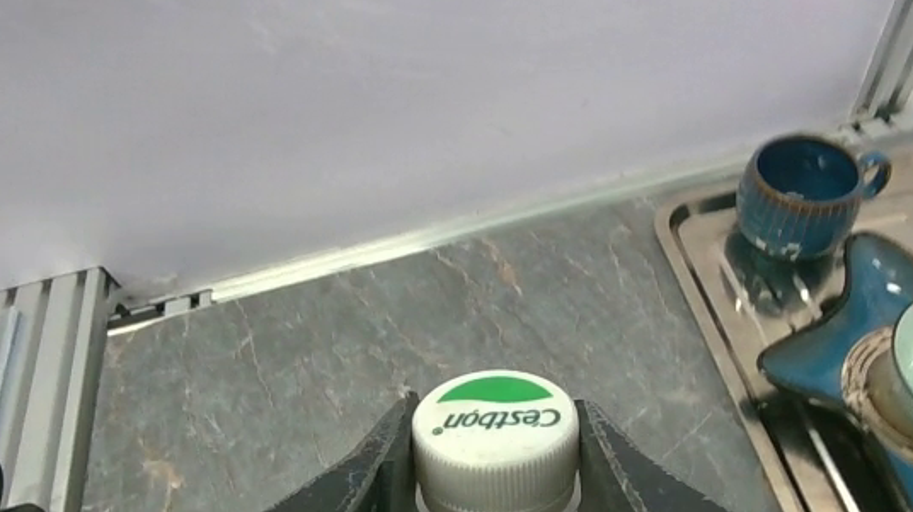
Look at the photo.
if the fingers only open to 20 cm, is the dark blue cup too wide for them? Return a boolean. false
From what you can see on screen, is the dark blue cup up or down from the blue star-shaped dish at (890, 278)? up
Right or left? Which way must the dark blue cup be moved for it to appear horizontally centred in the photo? left
